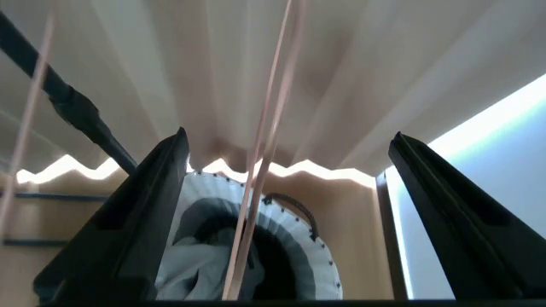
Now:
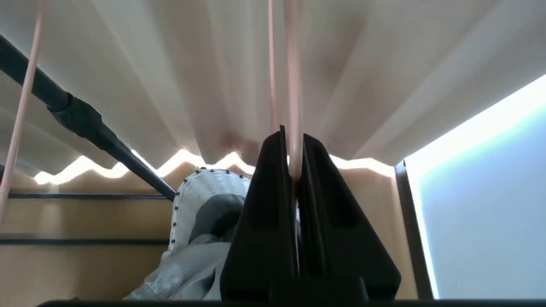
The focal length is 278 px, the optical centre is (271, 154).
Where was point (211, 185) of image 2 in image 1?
[197, 188]
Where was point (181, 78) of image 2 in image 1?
[173, 81]
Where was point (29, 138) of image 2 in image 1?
[13, 135]
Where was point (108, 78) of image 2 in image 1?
[101, 78]
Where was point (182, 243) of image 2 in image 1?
[168, 244]
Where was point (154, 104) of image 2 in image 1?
[145, 106]
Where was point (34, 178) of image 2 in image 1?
[14, 176]
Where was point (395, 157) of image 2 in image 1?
[378, 167]
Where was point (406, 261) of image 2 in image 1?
[385, 270]
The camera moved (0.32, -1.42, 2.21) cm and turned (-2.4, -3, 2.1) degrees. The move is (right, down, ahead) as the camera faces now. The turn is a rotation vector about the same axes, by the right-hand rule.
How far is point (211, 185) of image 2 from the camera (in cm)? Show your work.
Same point in image 1: (197, 188)
Lens distortion: small
Without the rotation = (197, 188) rotated by (2.4, 3, -2.1) degrees = (214, 178)
Disparity in y = 178 - 185 = -7 px, too small to triangulate
Depth ≈ 70.3 cm
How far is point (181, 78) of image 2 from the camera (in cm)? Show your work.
Same point in image 1: (173, 81)
Lens distortion: small
Without the rotation = (173, 81) rotated by (2.4, 3, -2.1) degrees = (185, 73)
Disparity in y = 73 - 78 = -5 px, too small to triangulate
Depth ≈ 60.1 cm
